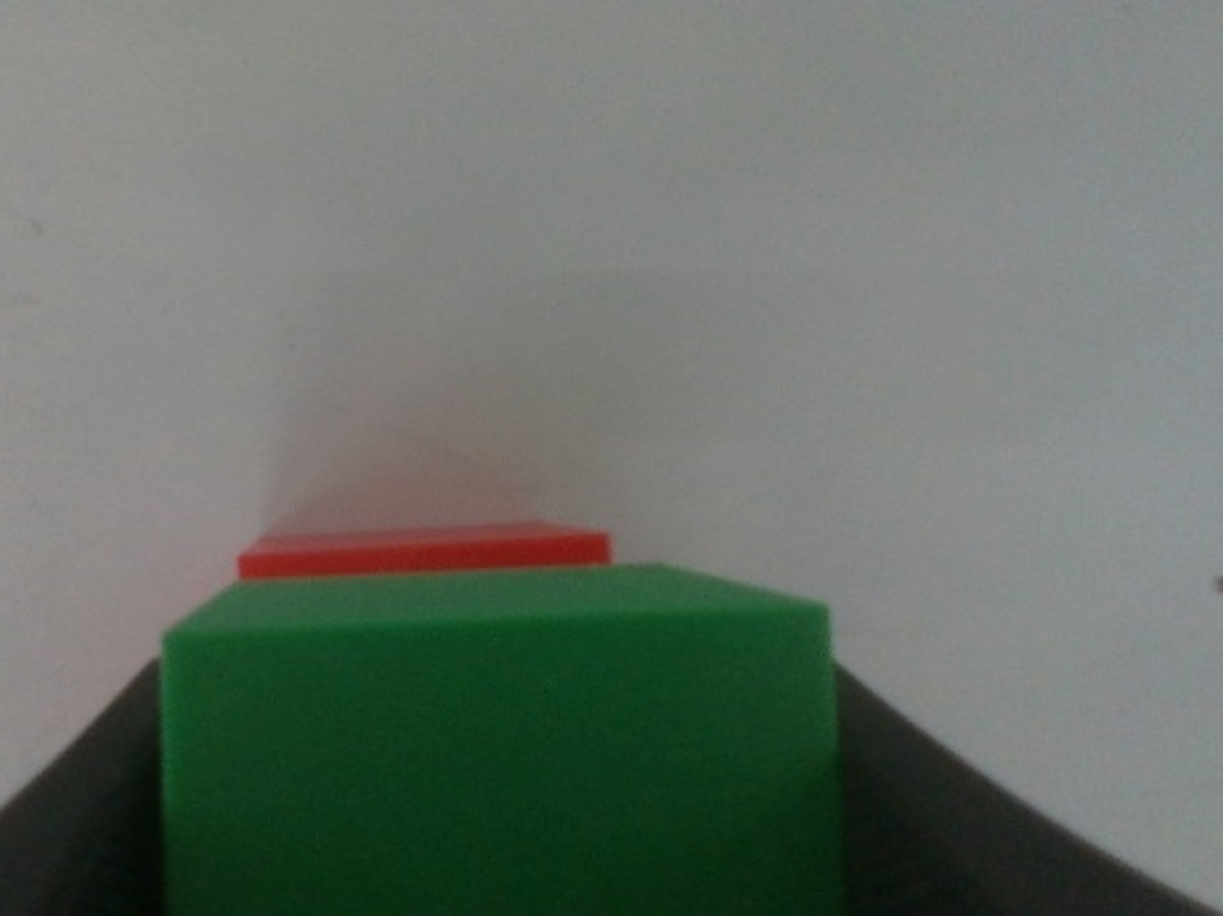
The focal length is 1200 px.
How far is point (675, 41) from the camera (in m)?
0.216
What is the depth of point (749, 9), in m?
0.218
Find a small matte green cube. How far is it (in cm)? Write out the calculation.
Location: (481, 742)
Endpoints: (165, 740), (834, 740)
Apparent size = 834 - 165 = 669 px
Physical size ~ 5.3 cm
Depth = focal length * physical size / apparent size = 1200 * 5.3 / 669 = 9.5 cm
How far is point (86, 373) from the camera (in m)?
0.203
